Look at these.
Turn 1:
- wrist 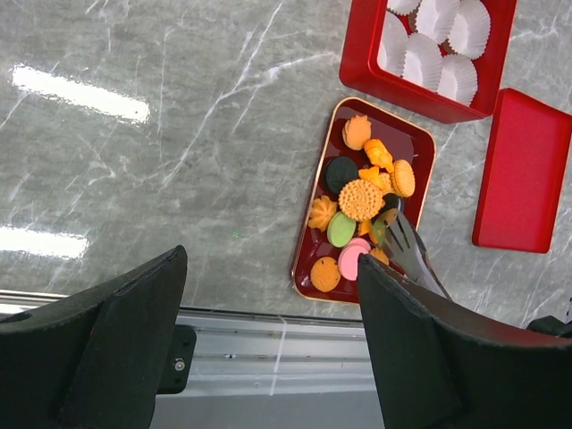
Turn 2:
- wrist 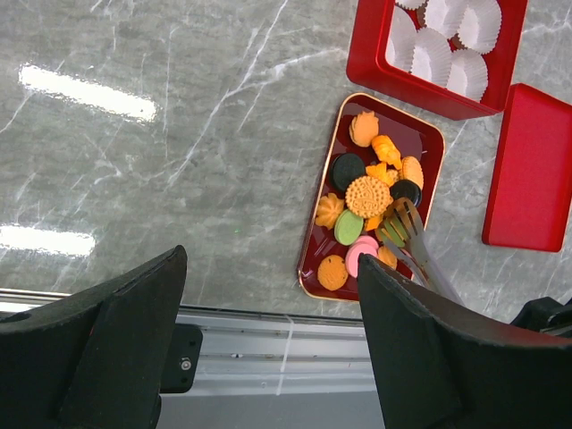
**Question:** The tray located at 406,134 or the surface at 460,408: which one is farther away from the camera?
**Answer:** The tray located at 406,134

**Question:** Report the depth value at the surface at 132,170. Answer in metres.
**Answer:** 0.327 m

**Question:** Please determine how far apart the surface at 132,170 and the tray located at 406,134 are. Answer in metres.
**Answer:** 0.327 m

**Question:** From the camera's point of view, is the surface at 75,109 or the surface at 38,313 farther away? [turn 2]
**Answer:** The surface at 75,109

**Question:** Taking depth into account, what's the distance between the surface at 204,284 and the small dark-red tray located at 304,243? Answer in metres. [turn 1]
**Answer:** 0.123 m

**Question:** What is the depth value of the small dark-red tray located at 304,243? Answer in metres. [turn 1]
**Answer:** 0.413 m

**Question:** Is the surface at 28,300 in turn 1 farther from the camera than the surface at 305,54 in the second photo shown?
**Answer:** No

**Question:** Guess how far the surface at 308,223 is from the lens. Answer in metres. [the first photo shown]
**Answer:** 0.412 m

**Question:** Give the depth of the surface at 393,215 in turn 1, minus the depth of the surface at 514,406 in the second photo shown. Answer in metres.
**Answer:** 0.349 m

